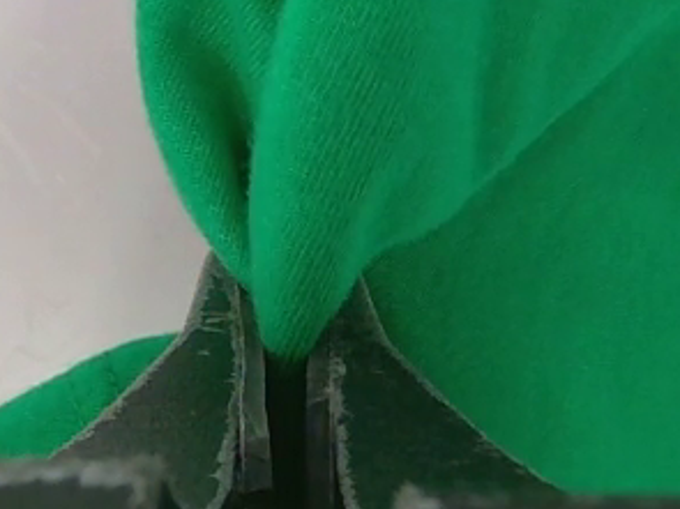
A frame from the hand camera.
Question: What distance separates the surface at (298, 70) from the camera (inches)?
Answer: 4.2 in

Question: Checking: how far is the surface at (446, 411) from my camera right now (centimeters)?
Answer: 9.0 cm

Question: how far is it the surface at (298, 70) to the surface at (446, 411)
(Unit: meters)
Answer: 0.040 m

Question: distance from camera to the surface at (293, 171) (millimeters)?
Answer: 108 mm

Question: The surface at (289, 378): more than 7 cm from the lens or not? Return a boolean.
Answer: true

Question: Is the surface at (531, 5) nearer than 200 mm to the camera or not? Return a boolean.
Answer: true

